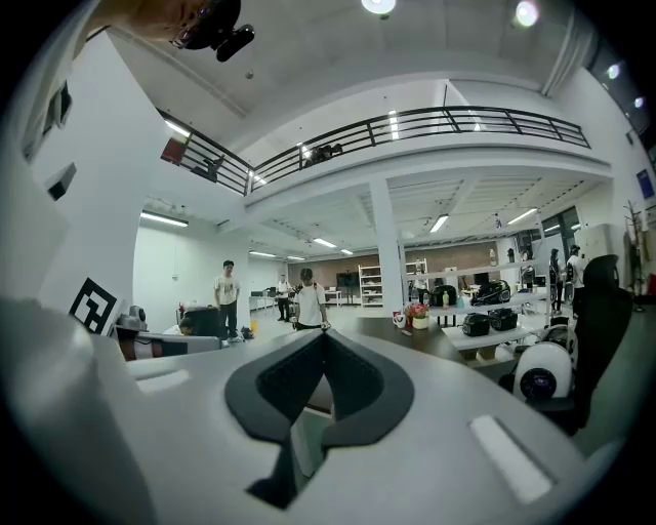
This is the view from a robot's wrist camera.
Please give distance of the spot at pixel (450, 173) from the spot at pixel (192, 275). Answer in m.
4.54
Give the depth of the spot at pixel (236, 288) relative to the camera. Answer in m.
2.57
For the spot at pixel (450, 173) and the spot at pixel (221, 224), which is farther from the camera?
spot at pixel (221, 224)
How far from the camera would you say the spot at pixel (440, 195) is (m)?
2.30
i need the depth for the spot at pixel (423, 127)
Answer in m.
1.56
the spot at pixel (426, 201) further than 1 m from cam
yes
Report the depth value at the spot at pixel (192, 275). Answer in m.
2.57
